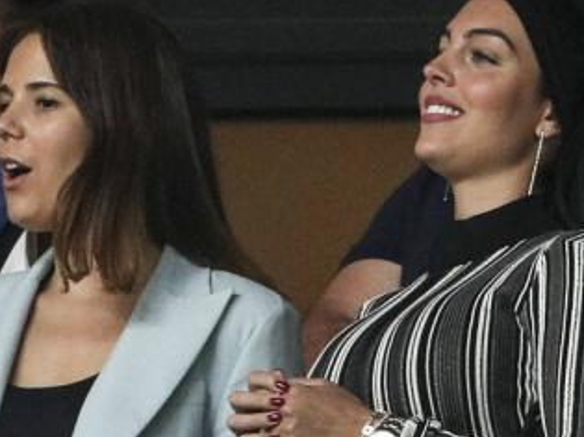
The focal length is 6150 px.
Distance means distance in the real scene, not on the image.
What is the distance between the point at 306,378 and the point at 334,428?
0.12 meters

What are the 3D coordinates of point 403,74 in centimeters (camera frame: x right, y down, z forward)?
(21, -27, 1137)

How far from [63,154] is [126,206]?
11cm

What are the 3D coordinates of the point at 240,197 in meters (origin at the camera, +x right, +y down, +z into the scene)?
(-0.10, -0.04, 11.46)

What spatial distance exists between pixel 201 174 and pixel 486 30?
0.63 meters

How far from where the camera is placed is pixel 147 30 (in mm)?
8344

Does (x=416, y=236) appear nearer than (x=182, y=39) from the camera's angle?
Yes

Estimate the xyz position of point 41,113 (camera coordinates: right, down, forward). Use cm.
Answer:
(-34, -14, 827)

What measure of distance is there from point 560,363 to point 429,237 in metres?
1.94

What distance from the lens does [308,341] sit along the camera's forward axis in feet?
30.3

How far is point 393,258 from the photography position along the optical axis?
9.48 meters

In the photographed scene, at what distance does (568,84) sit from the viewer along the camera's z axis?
25.2ft

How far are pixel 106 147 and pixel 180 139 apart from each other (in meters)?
0.13

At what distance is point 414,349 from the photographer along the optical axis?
7.38m

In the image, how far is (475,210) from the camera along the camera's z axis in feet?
25.2

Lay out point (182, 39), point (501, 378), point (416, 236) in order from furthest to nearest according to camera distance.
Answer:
point (182, 39) > point (416, 236) > point (501, 378)

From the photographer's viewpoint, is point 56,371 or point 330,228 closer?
point 56,371

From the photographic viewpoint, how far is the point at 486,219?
25.0 ft

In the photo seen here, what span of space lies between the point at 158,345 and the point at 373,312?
0.33 metres

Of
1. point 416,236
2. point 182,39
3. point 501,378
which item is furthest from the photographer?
point 182,39

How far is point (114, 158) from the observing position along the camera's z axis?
8.19 metres

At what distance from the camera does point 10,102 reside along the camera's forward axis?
329 inches
